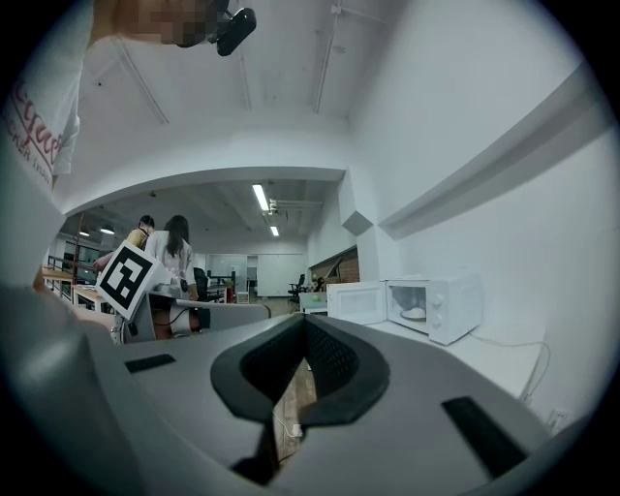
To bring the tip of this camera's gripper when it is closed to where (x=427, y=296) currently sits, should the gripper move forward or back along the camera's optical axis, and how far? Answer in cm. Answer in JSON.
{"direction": "forward", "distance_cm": 39.5}

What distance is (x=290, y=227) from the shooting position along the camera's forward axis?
584.8 cm

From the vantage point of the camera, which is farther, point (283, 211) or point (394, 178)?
point (283, 211)

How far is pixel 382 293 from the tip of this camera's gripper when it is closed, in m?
0.853

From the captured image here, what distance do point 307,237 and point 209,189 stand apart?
12.938 feet

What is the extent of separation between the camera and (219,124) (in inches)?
57.36

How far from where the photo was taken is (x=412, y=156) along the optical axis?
2.438ft

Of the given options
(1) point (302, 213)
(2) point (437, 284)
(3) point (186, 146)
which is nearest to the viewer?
(2) point (437, 284)

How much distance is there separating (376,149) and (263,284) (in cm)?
564.6

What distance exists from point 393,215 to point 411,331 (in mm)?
802

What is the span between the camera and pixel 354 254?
7.373ft

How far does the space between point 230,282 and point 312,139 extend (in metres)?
5.485

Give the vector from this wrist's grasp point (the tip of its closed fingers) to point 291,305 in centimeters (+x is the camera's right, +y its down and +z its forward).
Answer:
(-52.1, 193.4, 433.8)

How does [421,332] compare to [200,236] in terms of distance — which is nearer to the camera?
[421,332]

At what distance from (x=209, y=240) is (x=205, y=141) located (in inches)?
206.31

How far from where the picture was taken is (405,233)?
1.067 meters

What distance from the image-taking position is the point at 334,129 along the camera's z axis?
1.600m

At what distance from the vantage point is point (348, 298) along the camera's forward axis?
0.787 meters

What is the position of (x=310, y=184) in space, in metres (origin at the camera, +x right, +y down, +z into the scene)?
(0.067, -1.413, 3.380)

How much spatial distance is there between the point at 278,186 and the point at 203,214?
3571mm

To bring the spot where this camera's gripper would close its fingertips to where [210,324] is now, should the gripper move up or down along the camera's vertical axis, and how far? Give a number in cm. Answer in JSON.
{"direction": "down", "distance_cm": 2.3}

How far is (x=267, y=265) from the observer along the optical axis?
5784 mm

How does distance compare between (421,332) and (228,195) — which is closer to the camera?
(421,332)

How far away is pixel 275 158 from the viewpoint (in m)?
1.395

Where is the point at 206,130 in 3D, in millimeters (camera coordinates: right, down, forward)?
(-1331, -1494, 1420)

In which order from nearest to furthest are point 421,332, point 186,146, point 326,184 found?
point 421,332 < point 186,146 < point 326,184

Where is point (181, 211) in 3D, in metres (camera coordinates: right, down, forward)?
(-4.524, -1.137, 4.260)
